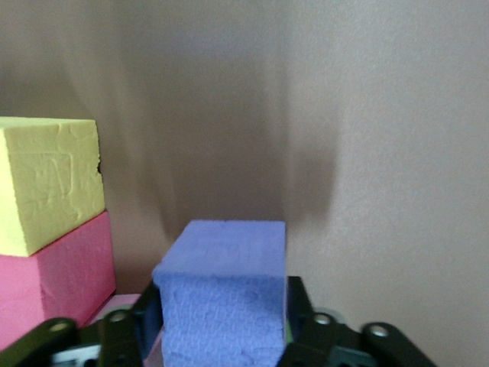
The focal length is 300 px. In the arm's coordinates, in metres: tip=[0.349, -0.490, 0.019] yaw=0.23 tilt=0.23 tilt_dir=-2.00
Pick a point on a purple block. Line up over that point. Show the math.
Purple block: at (222, 306)
Spot straight below the gripper: (228, 298)
Gap right in the picture ≈ 0.005 m, ignoring height (the point only appears left of the landing spot because of the viewpoint)
Gap up in the picture ≈ 0.021 m, ignoring height (the point only appears below the landing spot because of the viewpoint)
Picture right, in the arm's axes = (cos(yaw), sin(yaw)) = (cos(0.23), sin(0.23)) = (0.974, 0.228)
Picture up, in the arm's axes = (-sin(yaw), cos(yaw)) = (-0.228, 0.974)
Move = gap right × picture right + gap up × picture up = 0.005 × (0.974, 0.228) + 0.021 × (-0.228, 0.974) = (0.000, 0.022) m
New position = tip + move = (0.349, -0.490) + (0.000, 0.022) = (0.349, -0.468) m
Distance to move = √(0.000² + 0.022²) = 0.022 m
Lined up to begin with (within 0.02 m)? 0.022 ≥ 0.02, so no
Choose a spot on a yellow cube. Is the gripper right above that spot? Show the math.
Yellow cube: at (50, 184)
Spot straight below the gripper: (228, 298)
Gap right in the picture ≈ -0.085 m
Gap up in the picture ≈ 0.067 m
Picture right, in the arm's axes = (cos(yaw), sin(yaw)) = (cos(0.23), sin(0.23)) = (0.974, 0.228)
Picture up, in the arm's axes = (-sin(yaw), cos(yaw)) = (-0.228, 0.974)
Move = gap right × picture right + gap up × picture up = -0.085 × (0.974, 0.228) + 0.067 × (-0.228, 0.974) = (-0.098, 0.046) m
New position = tip + move = (0.349, -0.490) + (-0.098, 0.046) = (0.251, -0.444) m
Distance to move = √((-0.098)² + 0.046²) = 0.108 m
Lined up (within 0.02 m)? 0.108 ≥ 0.02, so no
